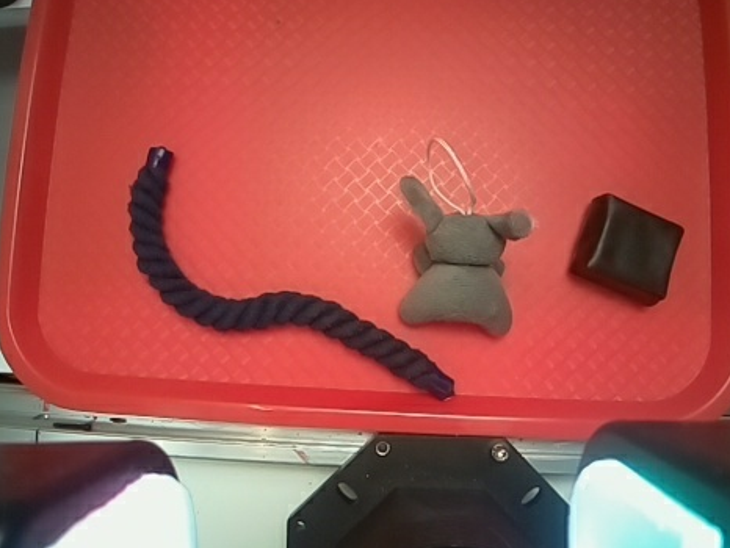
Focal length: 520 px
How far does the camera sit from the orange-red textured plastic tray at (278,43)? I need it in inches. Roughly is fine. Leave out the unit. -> 12
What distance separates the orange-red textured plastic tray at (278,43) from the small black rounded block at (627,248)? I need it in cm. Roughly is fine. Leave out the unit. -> 23
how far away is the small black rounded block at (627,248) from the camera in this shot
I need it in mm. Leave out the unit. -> 265
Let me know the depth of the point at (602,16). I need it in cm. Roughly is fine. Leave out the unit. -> 30
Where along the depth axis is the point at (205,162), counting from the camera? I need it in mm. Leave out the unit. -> 294
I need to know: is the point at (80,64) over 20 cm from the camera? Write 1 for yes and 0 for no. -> 1
